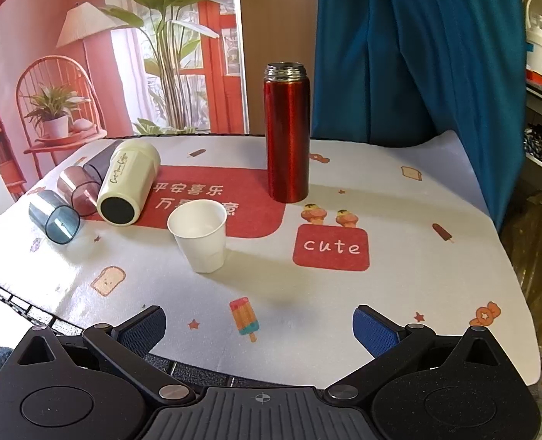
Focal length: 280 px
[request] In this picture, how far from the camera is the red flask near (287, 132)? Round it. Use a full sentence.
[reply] In this image, the depth of the red flask near (287, 132) is roughly 37 cm.
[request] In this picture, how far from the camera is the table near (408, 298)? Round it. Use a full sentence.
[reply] In this image, the depth of the table near (408, 298) is roughly 29 cm.
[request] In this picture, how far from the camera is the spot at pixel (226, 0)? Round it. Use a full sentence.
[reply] In this image, the depth of the spot at pixel (226, 0) is roughly 61 cm.
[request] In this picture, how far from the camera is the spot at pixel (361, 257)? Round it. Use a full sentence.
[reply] In this image, the depth of the spot at pixel (361, 257) is roughly 34 cm.
